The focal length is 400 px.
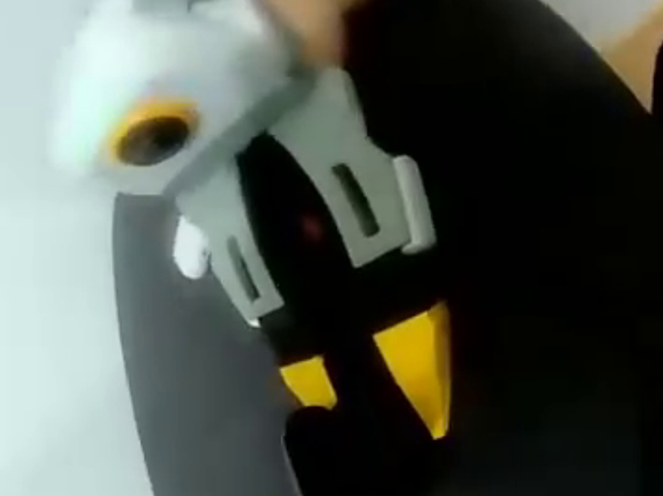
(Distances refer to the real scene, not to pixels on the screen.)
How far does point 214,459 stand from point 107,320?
1.463 feet

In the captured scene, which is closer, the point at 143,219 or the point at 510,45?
the point at 510,45

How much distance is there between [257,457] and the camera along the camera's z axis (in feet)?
0.794

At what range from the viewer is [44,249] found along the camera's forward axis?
1.961 ft

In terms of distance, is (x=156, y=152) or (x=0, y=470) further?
(x=0, y=470)

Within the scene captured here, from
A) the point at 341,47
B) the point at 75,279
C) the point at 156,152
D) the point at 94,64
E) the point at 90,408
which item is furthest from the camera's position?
the point at 75,279

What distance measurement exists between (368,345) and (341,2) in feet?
0.493

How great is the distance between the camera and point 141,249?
1.617ft

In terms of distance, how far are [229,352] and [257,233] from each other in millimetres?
155

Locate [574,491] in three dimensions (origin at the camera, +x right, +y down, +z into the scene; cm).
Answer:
(8.2, 7.5, 9.5)

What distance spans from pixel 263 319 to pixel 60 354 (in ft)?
1.920

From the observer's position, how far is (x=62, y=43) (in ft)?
1.360

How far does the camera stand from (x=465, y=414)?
0.436 ft

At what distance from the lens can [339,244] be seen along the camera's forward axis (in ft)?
0.473

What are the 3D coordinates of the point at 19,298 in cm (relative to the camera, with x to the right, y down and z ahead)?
(-53.8, 5.7, 53.0)

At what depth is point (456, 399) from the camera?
137 millimetres

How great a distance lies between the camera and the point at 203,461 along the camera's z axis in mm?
319

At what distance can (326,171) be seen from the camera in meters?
0.135

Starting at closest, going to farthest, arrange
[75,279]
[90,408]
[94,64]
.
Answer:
[94,64] → [90,408] → [75,279]

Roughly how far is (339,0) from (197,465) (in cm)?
39.2

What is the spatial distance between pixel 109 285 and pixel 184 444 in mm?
420

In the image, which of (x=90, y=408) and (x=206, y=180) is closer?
(x=206, y=180)

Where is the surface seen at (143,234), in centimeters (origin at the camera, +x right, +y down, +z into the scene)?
(-24.7, -2.6, 48.6)
